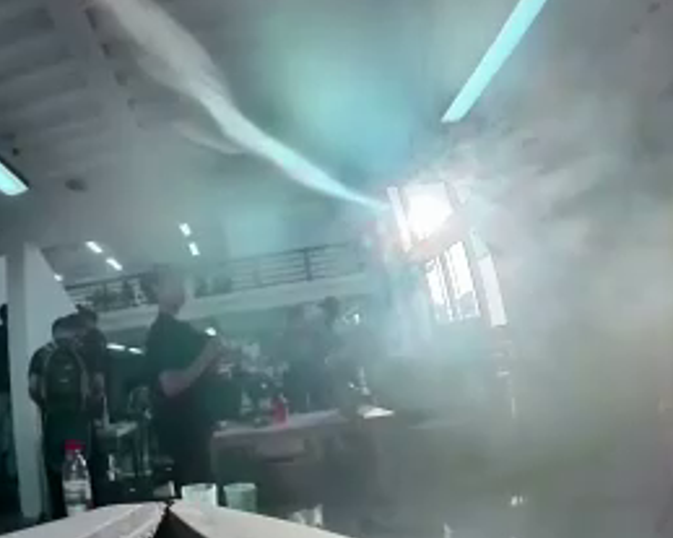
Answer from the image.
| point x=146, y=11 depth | 1.82 meters. |
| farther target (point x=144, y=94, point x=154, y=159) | Point x=154, y=159. |
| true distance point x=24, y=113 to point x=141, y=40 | 1.00 meters. |
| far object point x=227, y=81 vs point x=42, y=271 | Point x=42, y=271. |
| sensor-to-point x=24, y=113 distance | 2.01 meters. |
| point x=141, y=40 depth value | 1.98 meters. |
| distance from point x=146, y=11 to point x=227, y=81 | 0.81 meters. |
